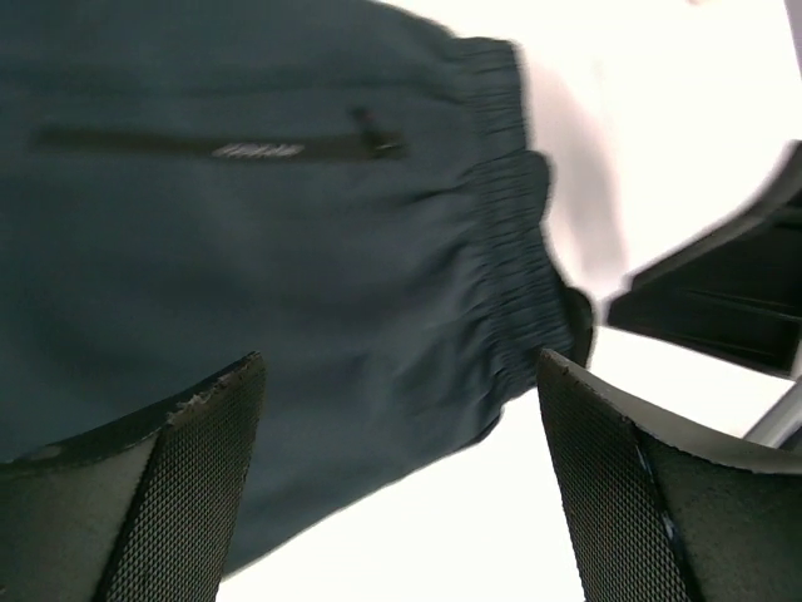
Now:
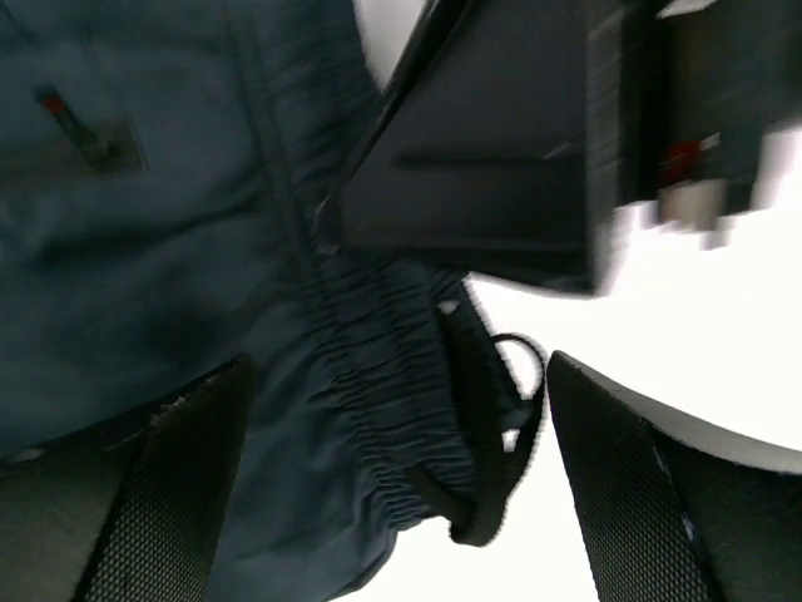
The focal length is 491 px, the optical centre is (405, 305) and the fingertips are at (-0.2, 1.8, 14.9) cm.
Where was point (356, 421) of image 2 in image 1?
[494, 325]
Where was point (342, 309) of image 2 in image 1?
[501, 253]
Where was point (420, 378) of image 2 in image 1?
[541, 295]
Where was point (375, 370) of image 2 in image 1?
[513, 292]
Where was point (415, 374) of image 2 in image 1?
[538, 294]
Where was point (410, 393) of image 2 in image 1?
[534, 304]
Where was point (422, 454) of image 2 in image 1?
[539, 340]
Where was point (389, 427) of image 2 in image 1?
[517, 325]
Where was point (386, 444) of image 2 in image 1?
[514, 337]
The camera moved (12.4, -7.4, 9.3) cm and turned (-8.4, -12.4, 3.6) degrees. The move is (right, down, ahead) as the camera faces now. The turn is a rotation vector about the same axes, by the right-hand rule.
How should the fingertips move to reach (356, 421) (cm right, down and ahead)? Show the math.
Same point in image 1: (494, 325)
Lens distortion: small
With the camera's turn undone = (494, 325) rotated by (8.4, 12.4, -3.6) degrees = (610, 242)
Parallax in x = 610 − 356 = 254 px
Pixels from centre = 610 − 405 = 205 px
Depth = (focal length × move right − pixels from centre × move ahead) / parallax = (491 × 12.4 − 205 × 9.3) / 254 = (6088.4 − 1906.5) / 254 = 4181.9 / 254 = 16.5 cm
Right of the camera = (x − centre x) × depth / focal length = (356 − 405) × 16.5 / 491 = -1.6 cm
Down from the camera = (y − centre y) × depth / focal length = (421 − 305) × 16.5 / 491 = 3.9 cm
Offset = (right, down, depth) − fingertips = (-1.6, 3.9, 16.5) − (-0.2, 1.8, 14.9) = (-1.4, 2.1, 1.6) cm
Between the fingers? no
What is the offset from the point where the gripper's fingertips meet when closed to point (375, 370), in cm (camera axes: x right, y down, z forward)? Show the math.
Same point in image 1: (513, 292)
Lens distortion: small
With the camera's turn undone = (513, 292) rotated by (8.4, 12.4, -3.6) degrees = (631, 204)
Parallax in x = 631 − 375 = 256 px
Pixels from centre = 631 − 405 = 226 px
Depth = (focal length × move right − pixels from centre × move ahead) / parallax = (491 × 12.4 − 226 × 9.3) / 256 = (6088.4 − 2101.8) / 256 = 3986.6 / 256 = 15.6 cm
Right of the camera = (x − centre x) × depth / focal length = (375 − 405) × 15.6 / 491 = -1.0 cm
Down from the camera = (y − centre y) × depth / focal length = (370 − 305) × 15.6 / 491 = 2.1 cm
Offset = (right, down, depth) − fingertips = (-1.0, 2.1, 15.6) − (-0.2, 1.8, 14.9) = (-0.8, 0.3, 0.7) cm
Between the fingers? yes
